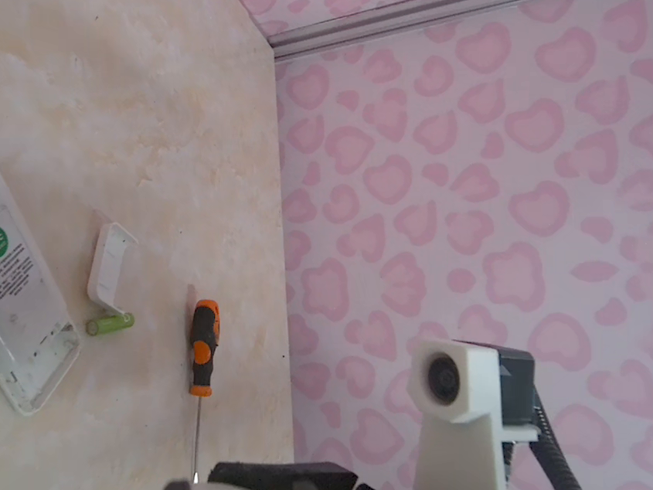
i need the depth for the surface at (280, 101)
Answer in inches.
I'd say 34.1 in.
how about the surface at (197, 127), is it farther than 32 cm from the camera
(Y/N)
Y
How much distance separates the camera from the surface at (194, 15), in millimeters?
Somewhere near 523 mm.
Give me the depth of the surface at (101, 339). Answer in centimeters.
About 33.9 cm.
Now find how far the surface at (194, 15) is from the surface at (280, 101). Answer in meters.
Somewhere around 0.348 m.
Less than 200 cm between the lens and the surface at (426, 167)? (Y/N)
Y
